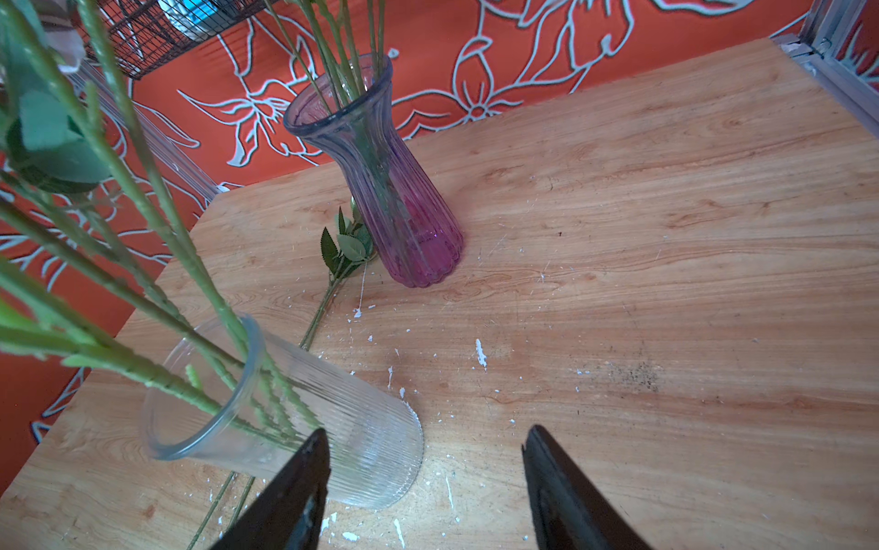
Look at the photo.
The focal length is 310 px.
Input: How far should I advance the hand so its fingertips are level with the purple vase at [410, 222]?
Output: About 247 mm
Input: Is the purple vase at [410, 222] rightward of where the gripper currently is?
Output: No
